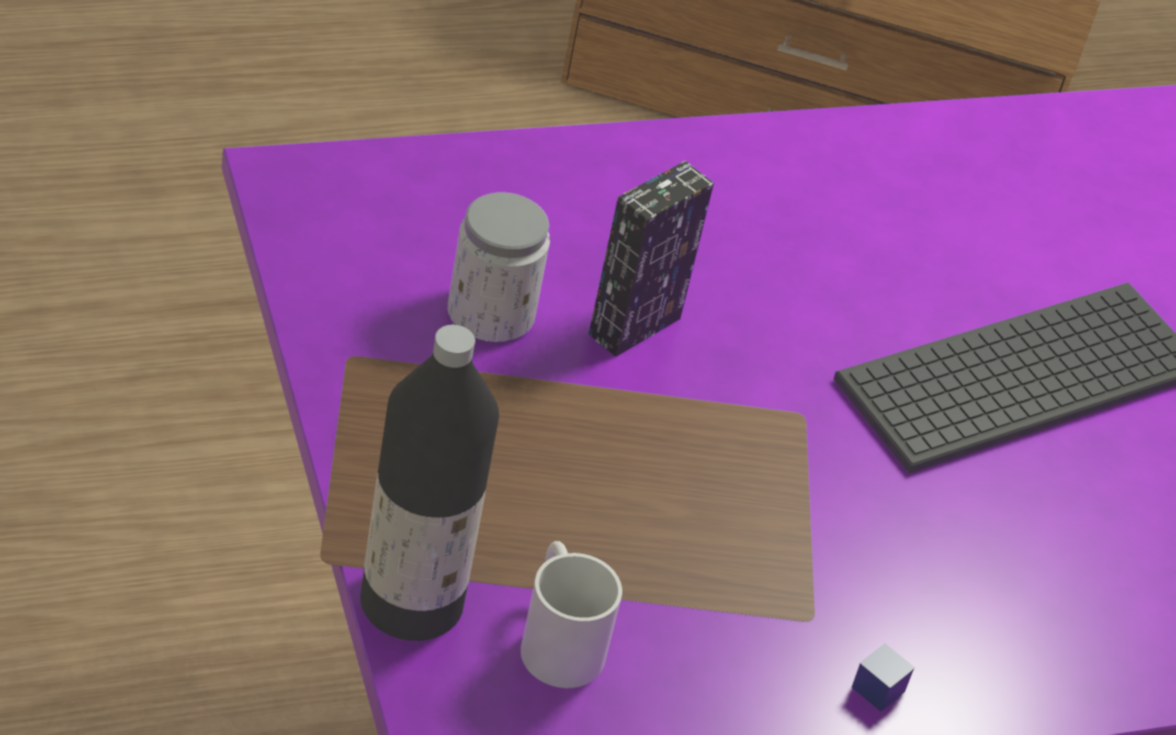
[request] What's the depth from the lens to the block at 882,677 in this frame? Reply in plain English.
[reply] Roughly 7.2 ft.
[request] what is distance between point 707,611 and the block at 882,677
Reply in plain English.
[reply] Roughly 0.5 ft in a straight line.
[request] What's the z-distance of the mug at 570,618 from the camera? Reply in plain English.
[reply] Roughly 6.9 ft.
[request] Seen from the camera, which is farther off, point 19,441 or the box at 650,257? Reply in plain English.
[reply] The farther one is point 19,441.
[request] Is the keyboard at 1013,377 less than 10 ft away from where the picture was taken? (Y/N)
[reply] Y
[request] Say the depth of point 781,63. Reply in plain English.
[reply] Close to 13.4 ft.
